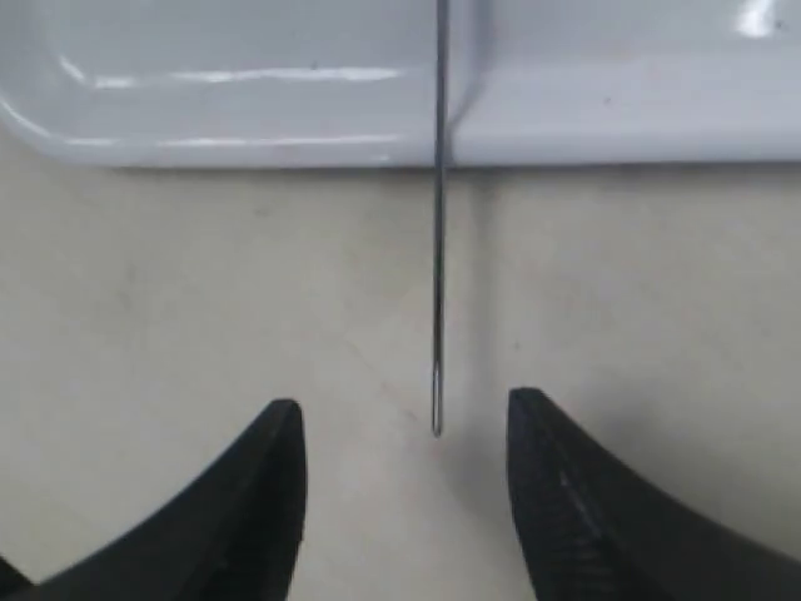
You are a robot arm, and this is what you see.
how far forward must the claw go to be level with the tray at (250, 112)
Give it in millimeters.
It's 45 mm.
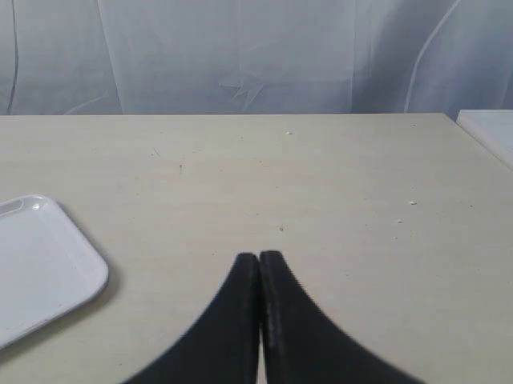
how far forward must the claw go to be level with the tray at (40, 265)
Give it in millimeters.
It's 221 mm.
